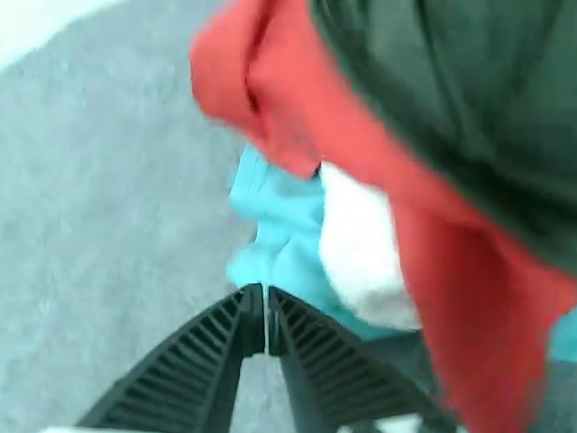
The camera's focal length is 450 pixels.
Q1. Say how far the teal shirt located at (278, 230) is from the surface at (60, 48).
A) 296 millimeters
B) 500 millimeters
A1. A

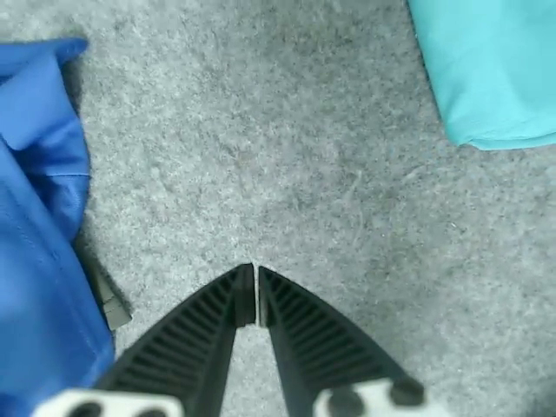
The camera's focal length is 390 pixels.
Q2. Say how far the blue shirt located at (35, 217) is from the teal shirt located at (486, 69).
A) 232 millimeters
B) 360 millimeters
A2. A

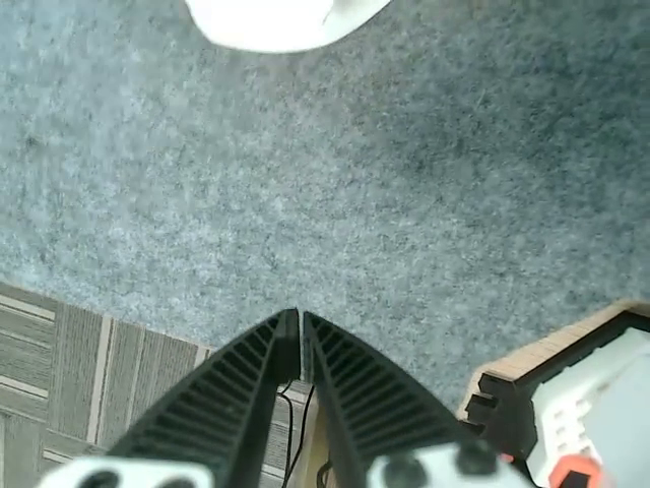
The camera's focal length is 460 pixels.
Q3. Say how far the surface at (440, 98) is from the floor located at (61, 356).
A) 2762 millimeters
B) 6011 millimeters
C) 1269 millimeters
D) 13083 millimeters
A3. C

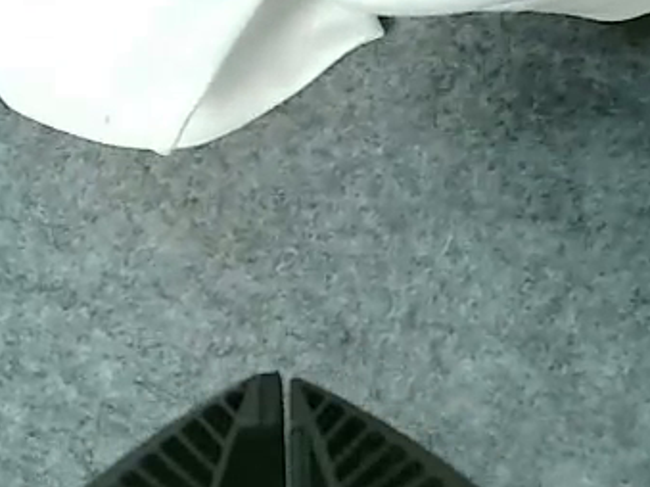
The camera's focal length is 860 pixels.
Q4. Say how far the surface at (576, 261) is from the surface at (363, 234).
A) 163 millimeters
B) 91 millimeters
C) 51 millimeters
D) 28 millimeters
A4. C

